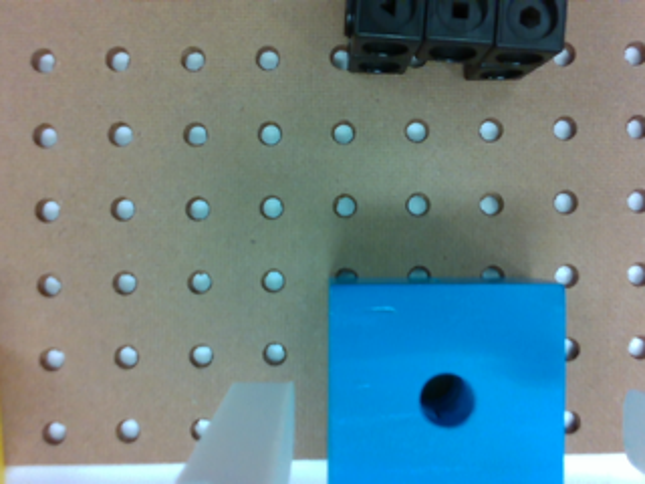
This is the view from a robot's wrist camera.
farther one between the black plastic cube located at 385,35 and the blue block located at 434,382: the blue block
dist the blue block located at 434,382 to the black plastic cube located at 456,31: 111 mm
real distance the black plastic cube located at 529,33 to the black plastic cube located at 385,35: 40 mm
